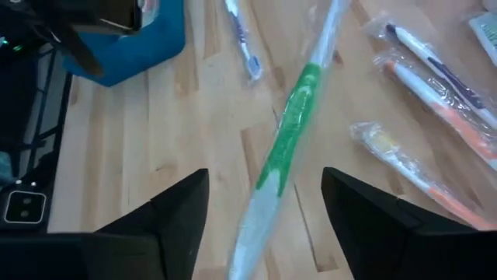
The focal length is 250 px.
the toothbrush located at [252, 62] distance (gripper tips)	0.229 m
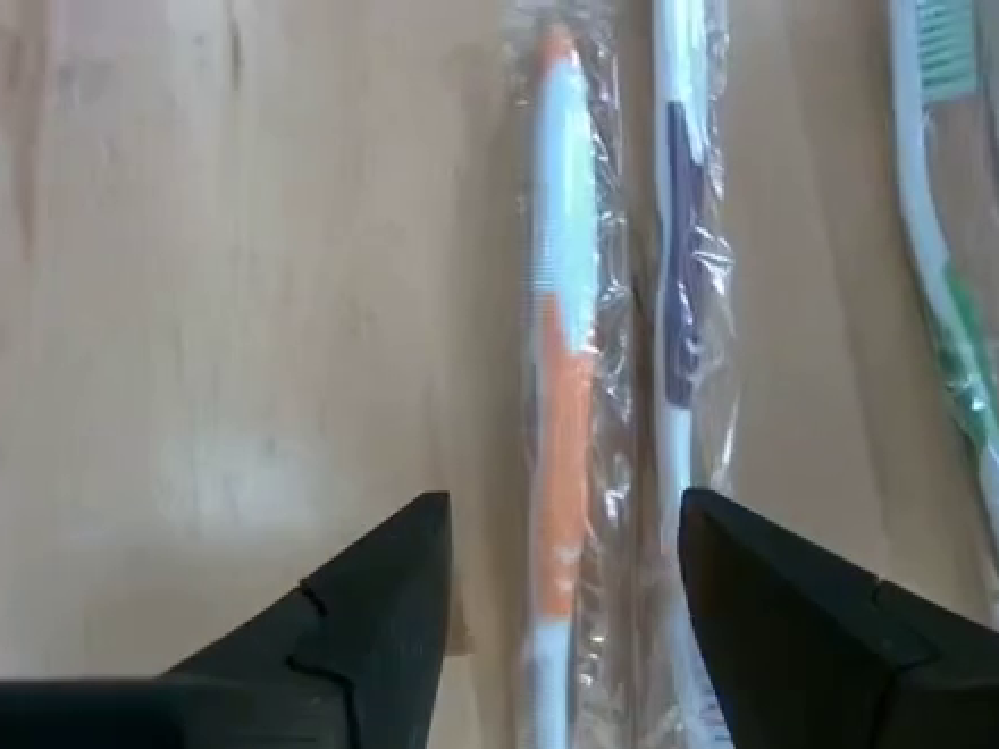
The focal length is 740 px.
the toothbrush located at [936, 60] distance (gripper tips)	0.132 m
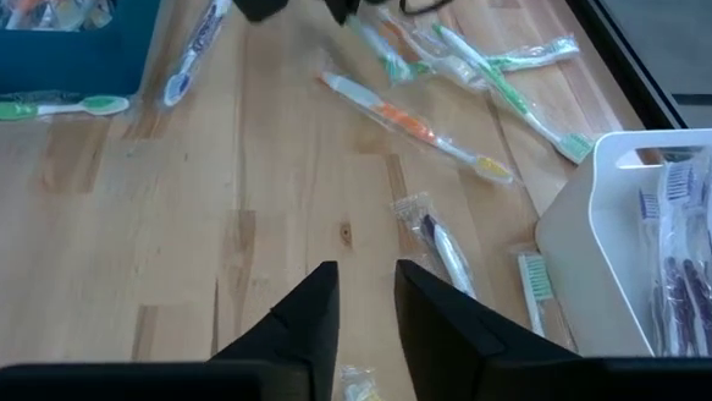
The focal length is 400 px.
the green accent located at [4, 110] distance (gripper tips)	0.327 m
